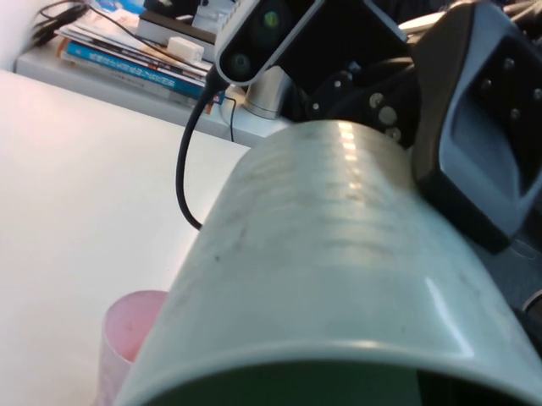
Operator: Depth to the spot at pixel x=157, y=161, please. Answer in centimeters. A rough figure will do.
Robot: I'd estimate 80 cm.
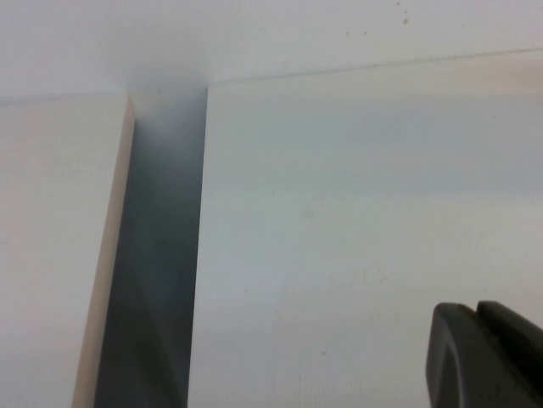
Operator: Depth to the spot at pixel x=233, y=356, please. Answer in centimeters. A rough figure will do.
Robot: I'd estimate 33 cm.
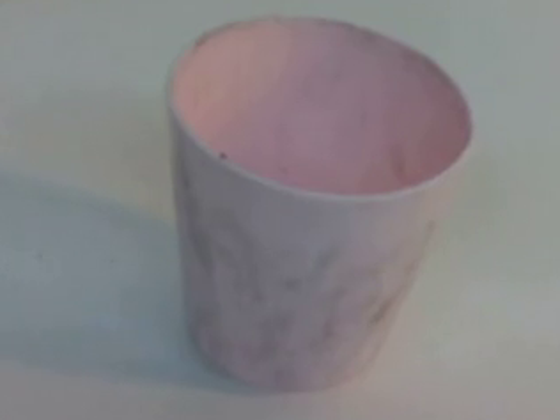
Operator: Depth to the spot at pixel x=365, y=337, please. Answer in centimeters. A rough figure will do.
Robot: I'd estimate 30 cm.
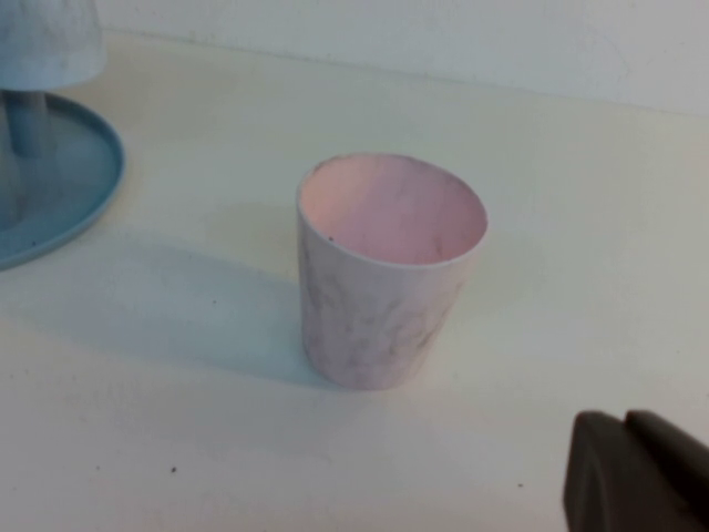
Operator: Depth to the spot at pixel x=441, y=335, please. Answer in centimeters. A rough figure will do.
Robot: I'd estimate 35 cm.
